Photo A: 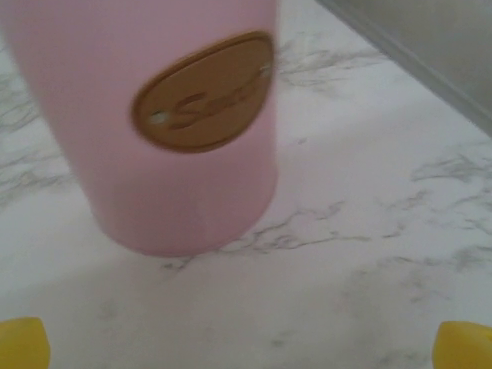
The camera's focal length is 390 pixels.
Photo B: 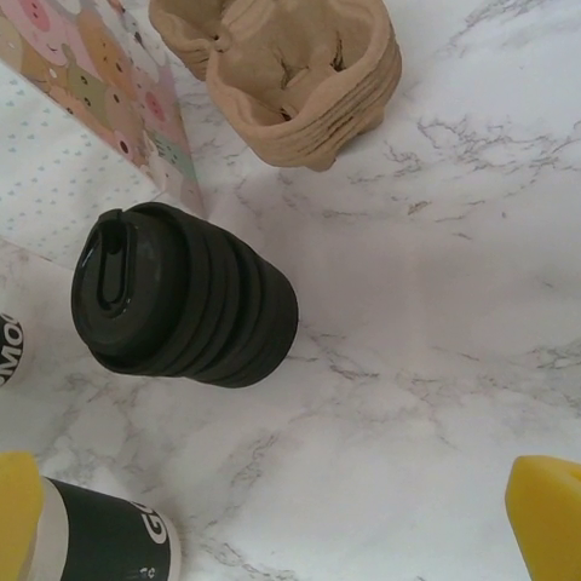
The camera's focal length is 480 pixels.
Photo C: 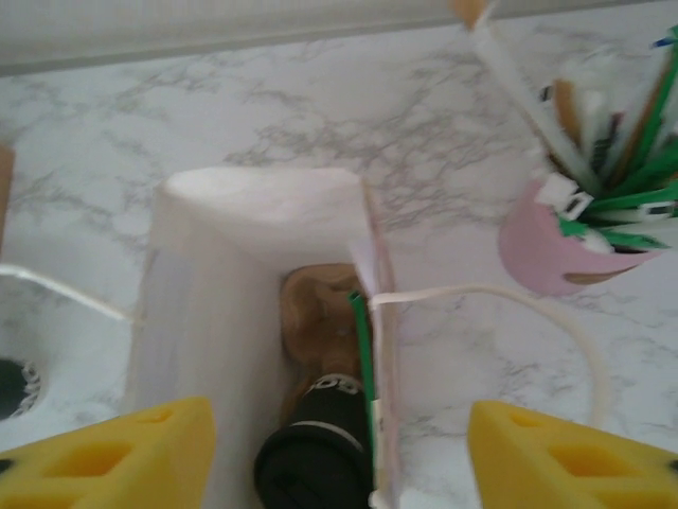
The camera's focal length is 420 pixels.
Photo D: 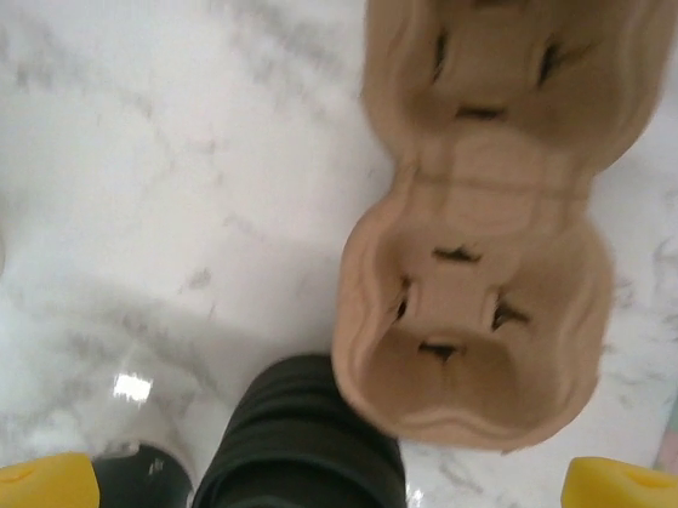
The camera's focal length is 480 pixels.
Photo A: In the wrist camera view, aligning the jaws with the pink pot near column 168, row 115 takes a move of 0.9 inches left and 1.6 inches up.
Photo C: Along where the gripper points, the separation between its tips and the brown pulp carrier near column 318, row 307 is 11.8 inches.
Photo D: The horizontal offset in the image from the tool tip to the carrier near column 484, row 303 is 2.8 inches right.
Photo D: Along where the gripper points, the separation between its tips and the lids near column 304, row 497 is 2.2 inches.
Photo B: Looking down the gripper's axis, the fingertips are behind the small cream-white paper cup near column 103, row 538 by 3.6 inches.
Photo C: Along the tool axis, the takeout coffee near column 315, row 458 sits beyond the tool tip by 5.2 inches.
